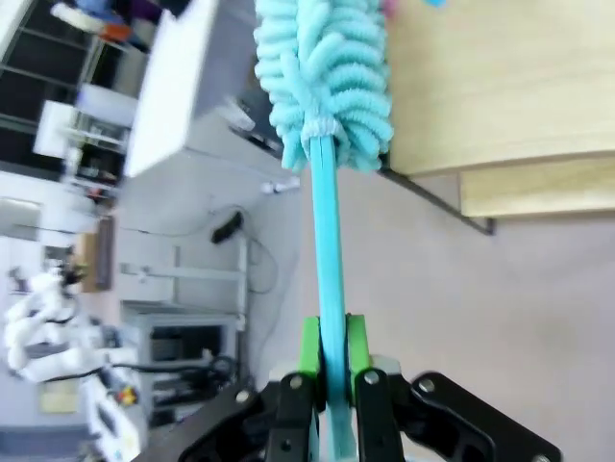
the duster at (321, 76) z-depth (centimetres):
13.4
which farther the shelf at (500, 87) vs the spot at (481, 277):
spot at (481, 277)
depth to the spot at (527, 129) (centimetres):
17.9
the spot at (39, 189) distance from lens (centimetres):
426.3
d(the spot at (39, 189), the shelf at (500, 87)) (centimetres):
601.1
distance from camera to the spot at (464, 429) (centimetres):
8.1
